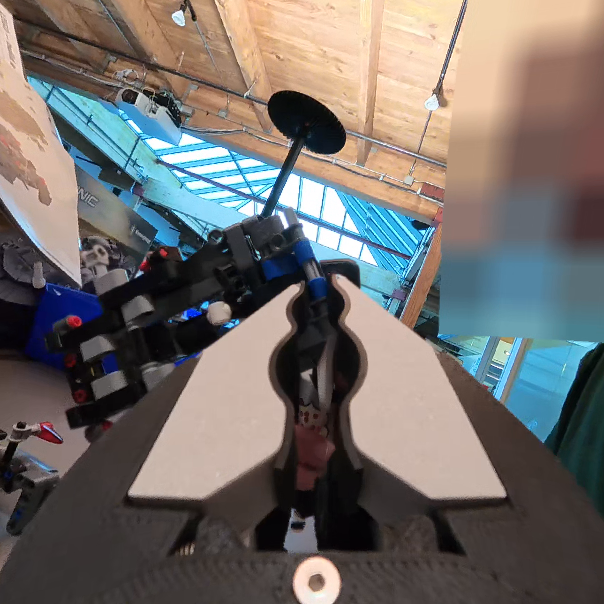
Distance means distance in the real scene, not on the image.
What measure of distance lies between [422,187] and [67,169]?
4.554 metres

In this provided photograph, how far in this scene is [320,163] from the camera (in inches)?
187.87

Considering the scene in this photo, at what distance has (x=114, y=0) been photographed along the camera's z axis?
3.788 meters

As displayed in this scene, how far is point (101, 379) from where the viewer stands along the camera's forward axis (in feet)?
0.520

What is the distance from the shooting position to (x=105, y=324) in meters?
0.167

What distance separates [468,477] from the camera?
0.208 feet

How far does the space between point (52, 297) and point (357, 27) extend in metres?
3.576

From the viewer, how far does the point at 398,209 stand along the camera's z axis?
4.595 meters

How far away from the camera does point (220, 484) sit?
6.4 centimetres

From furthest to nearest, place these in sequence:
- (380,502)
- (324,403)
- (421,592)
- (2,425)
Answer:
(2,425), (324,403), (380,502), (421,592)

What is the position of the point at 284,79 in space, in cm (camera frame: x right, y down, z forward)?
(-17.3, -239.3, 423.9)

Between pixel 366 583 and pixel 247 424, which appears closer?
pixel 366 583

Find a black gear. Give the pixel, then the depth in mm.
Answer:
[306, 122], 1850 mm

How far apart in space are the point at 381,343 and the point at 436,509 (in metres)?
0.045

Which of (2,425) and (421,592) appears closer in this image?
(421,592)

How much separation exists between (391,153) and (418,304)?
187.7 cm

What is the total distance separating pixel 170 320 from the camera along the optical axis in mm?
174

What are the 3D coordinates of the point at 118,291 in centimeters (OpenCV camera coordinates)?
(-7.8, -0.4, 16.7)
